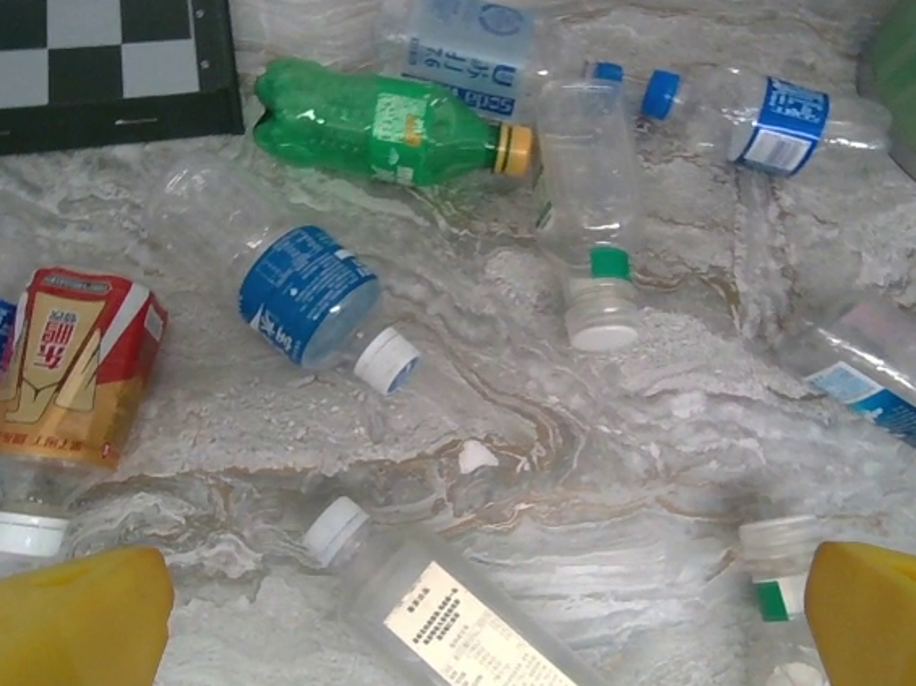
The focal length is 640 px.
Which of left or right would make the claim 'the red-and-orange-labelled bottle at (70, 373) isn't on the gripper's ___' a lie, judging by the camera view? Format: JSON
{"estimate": "left"}
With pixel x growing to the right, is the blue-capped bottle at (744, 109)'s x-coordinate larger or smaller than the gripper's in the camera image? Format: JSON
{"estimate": "larger"}
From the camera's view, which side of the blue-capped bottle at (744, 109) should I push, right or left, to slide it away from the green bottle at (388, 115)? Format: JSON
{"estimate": "left"}
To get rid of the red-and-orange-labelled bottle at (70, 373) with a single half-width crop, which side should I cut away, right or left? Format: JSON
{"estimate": "left"}
